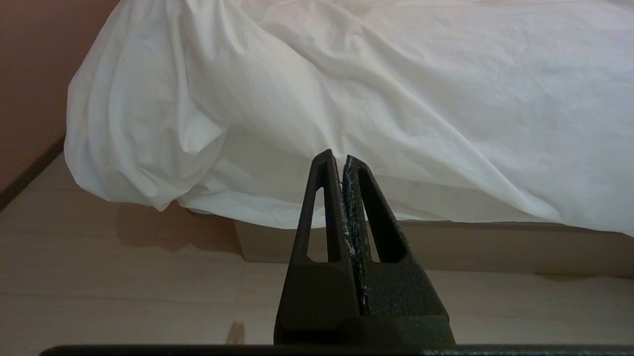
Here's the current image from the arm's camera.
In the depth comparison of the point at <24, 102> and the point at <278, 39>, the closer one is the point at <278, 39>.
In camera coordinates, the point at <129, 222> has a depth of 101.6 cm.
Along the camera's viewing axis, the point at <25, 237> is 97.7 cm out.
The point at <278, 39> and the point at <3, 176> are 119.4 cm apart.
